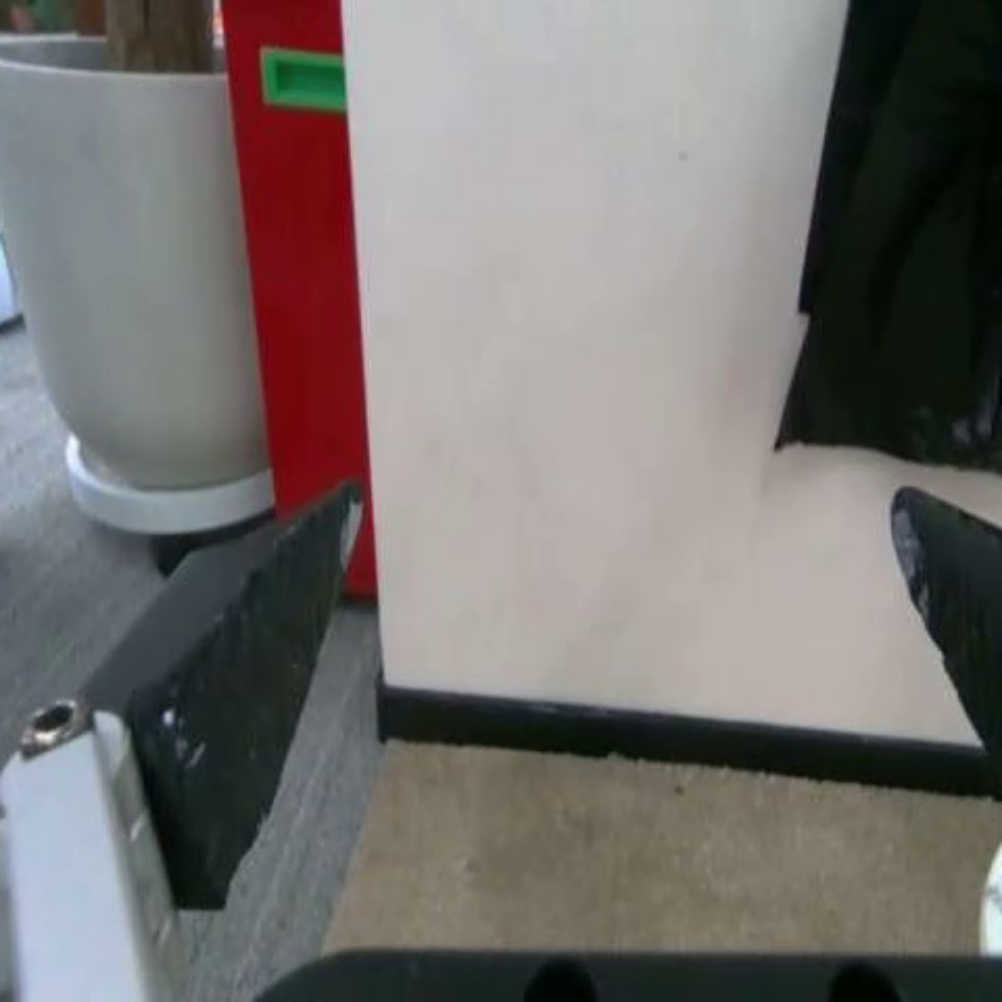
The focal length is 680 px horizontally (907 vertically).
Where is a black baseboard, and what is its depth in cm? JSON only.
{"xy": [414, 714], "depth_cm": 75.6}
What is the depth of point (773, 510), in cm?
65.3
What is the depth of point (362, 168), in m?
0.56
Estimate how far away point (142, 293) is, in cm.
77.6
